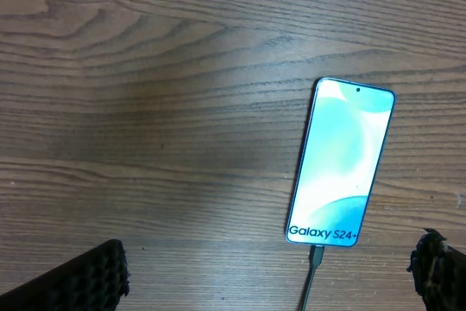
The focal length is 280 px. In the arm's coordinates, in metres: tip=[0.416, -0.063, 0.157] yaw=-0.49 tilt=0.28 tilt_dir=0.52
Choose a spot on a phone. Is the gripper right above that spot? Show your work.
Phone: pixel (351, 109)
Going straight down, the gripper lands at: (235, 154)
Offset right in the picture ≈ 0.102 m
Offset up in the picture ≈ 0.040 m
Picture right, in the arm's axes = (cos(yaw), sin(yaw)) = (cos(-0.49), sin(-0.49)) = (0.882, -0.471)
Picture up, in the arm's axes = (-sin(yaw), cos(yaw)) = (0.471, 0.882)
Move = offset right × picture right + offset up × picture up = 0.102 × (0.882, -0.471) + 0.040 × (0.471, 0.882) = (0.109, -0.013) m
Target = tip + move = (0.416, -0.063) + (0.109, -0.013) = (0.525, -0.076) m
Length of the move = √(0.109² + (-0.013)²) = 0.110 m
Lined up (within 0.02 m)? 0.110 ≥ 0.02, so no
